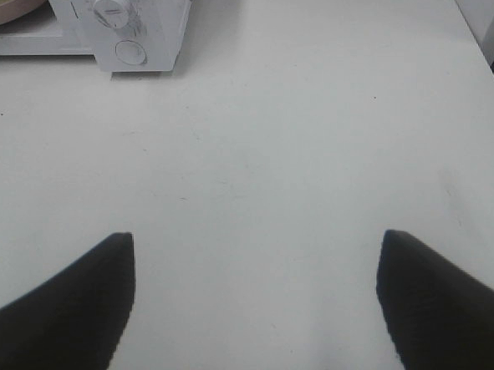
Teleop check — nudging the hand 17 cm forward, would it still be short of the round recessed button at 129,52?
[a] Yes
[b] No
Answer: [a] Yes
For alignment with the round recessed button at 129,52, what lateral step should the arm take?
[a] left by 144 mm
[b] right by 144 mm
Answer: [a] left by 144 mm
